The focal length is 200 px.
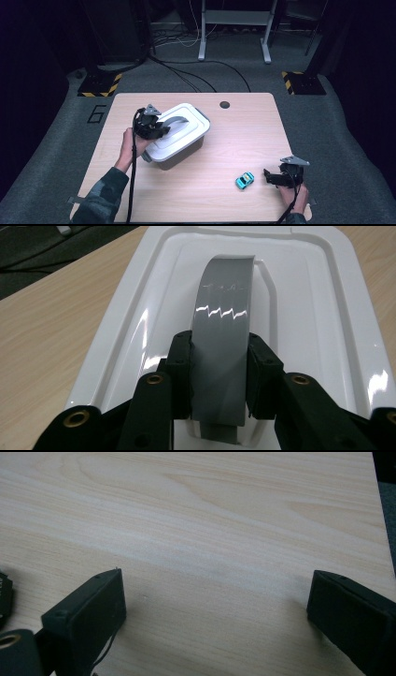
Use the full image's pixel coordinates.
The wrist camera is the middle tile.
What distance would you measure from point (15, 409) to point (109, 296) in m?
0.186

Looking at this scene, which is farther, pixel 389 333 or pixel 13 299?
pixel 13 299

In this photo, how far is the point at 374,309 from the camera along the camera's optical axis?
0.950ft

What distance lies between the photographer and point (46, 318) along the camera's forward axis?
0.300m

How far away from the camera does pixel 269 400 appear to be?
0.253 feet

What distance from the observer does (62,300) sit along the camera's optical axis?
1.034 feet

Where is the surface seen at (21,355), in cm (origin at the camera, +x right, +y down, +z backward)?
(-24.0, 2.3, -27.3)

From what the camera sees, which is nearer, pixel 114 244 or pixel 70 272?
pixel 70 272

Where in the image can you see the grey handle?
[223,338]

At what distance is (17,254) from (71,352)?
1578 mm

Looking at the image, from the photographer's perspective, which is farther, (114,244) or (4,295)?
(4,295)

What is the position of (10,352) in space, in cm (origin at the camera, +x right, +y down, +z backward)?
(-25.7, 2.0, -27.5)

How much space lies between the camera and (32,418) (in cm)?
23.4

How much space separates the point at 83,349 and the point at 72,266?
0.171 meters

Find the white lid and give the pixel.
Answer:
(322, 319)

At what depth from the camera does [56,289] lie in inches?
12.85

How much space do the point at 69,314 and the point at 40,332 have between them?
0.150 ft

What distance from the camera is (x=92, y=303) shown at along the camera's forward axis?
31.1 centimetres

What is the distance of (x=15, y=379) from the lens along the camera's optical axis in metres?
0.257
